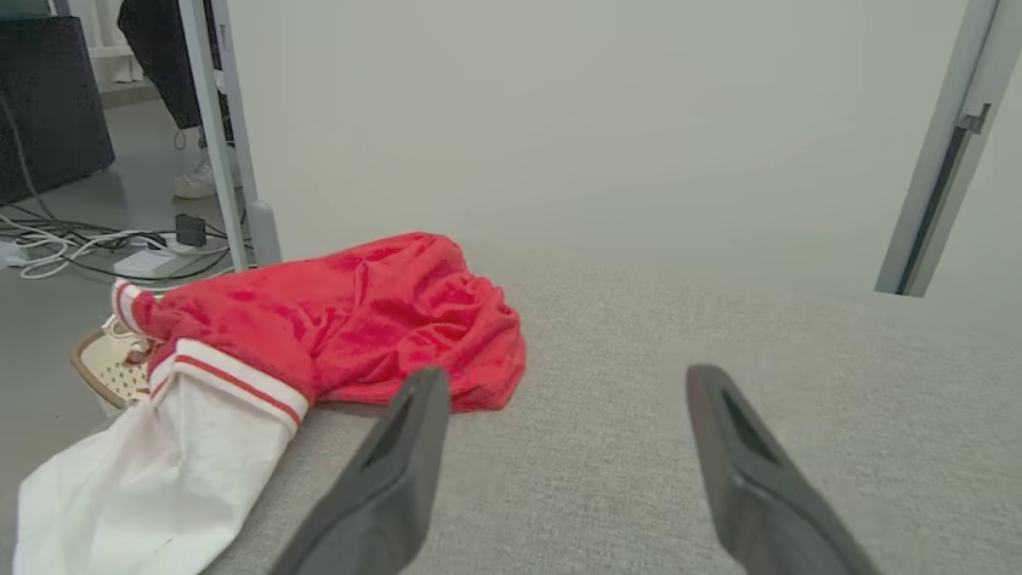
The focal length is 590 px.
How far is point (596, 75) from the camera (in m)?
0.761
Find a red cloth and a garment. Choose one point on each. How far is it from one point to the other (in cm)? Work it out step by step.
Red cloth: pixel (347, 318), depth ≈ 31.6 cm
Garment: pixel (283, 336), depth ≈ 28.7 cm
Gap across the image ≈ 2.3 cm
Depth gap = 31.6 - 28.7 = 2.9 cm
Total distance = √(gap across the image² + depth gap²) = √(2.3² + 2.9²) = 3.7 cm
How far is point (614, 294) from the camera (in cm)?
44.7
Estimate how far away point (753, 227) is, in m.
0.813
